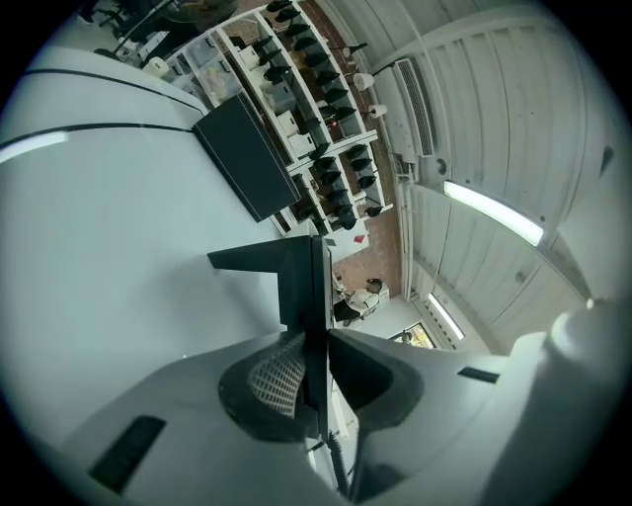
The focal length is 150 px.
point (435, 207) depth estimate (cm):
219
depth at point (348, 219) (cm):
204
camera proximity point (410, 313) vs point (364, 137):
point (364, 137)
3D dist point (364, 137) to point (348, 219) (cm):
107
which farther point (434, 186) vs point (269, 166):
point (434, 186)
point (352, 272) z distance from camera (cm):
379
